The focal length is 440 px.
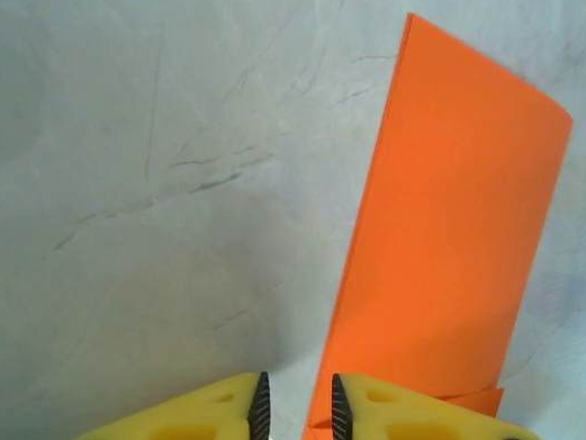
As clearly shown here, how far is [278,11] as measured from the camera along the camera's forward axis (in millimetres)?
77

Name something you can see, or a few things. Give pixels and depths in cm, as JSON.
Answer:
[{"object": "paper", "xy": [449, 216], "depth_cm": 12.5}]

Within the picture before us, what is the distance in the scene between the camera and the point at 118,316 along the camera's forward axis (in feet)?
0.236

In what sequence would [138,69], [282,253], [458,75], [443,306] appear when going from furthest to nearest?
[443,306], [458,75], [282,253], [138,69]

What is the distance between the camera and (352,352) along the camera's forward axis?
11.2cm

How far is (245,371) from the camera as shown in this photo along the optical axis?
0.091 metres

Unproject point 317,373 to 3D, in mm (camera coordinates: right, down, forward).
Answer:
(6, 37, 106)

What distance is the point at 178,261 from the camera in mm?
76

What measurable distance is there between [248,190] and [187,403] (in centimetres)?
3.9

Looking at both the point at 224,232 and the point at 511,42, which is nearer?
the point at 224,232

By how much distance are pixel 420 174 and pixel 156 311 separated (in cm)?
7.2

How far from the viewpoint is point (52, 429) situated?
6.9cm

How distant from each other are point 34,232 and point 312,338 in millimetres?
63

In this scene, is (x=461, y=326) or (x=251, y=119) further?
(x=461, y=326)

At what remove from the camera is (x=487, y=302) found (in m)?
0.152

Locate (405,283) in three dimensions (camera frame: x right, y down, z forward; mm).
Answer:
(31, 17, 119)

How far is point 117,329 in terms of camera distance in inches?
2.85

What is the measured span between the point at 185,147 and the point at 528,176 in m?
0.124
